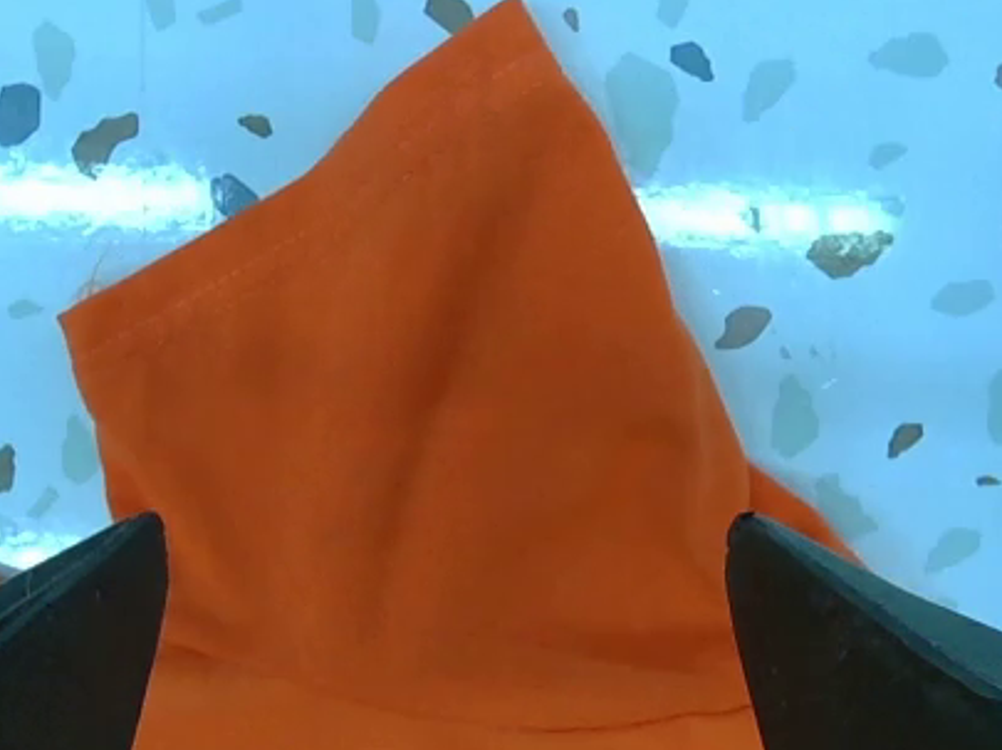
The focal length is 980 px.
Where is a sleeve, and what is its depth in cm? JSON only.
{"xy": [434, 360], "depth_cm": 22.9}
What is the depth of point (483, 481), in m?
0.24
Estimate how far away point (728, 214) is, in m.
0.23
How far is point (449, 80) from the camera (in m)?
0.22
